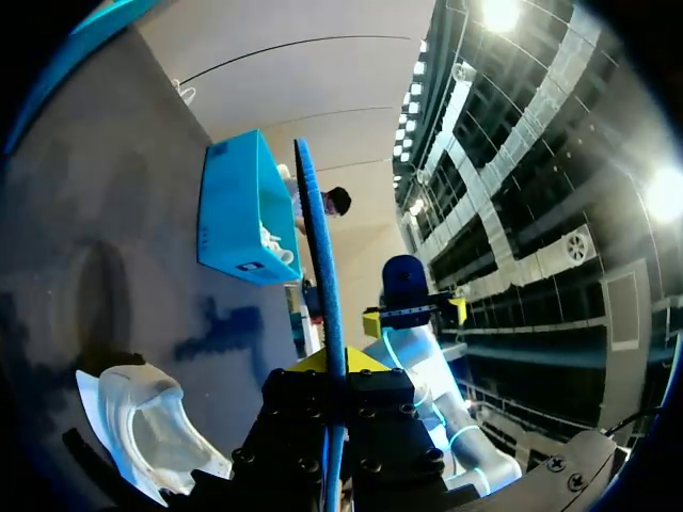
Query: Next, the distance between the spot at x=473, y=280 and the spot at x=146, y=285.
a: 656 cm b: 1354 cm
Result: a
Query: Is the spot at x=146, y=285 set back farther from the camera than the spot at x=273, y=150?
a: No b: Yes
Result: a
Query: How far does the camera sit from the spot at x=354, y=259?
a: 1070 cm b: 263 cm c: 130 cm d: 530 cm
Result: b
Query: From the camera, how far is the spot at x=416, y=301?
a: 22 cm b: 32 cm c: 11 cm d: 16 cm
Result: b
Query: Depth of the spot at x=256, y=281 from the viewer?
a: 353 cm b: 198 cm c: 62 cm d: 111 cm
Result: c
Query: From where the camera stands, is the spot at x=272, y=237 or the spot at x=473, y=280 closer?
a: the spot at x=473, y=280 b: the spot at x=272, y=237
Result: b
